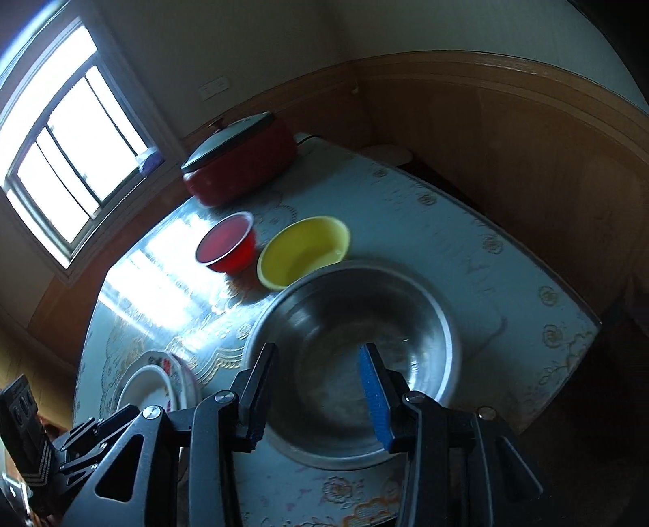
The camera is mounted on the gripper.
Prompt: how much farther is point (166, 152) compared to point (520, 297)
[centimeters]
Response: 88.7

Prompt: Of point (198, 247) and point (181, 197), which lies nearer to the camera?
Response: point (198, 247)

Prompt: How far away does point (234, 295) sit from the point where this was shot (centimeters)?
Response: 36.1

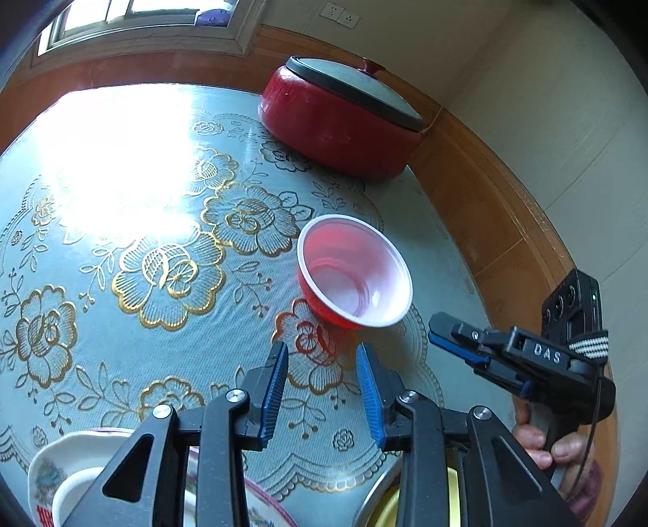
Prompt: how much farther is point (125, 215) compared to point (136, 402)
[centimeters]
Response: 6.6

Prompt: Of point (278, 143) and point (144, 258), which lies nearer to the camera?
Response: point (144, 258)

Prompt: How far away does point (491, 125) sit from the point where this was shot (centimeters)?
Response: 85.5

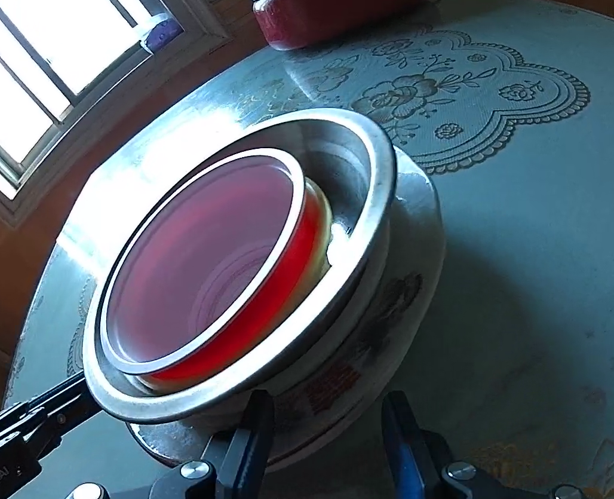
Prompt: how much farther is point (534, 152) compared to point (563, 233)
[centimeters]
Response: 4.4

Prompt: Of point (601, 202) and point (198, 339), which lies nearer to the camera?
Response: point (198, 339)

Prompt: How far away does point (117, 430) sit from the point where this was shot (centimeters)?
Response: 21.2

